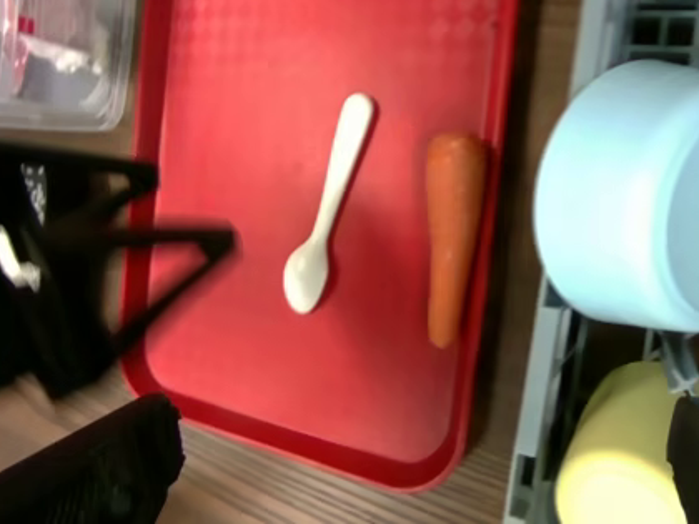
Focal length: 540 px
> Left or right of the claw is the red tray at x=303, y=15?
left
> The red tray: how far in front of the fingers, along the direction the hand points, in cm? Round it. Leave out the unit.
34
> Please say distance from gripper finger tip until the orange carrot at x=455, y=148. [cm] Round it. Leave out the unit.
23
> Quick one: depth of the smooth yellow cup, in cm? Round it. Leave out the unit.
21
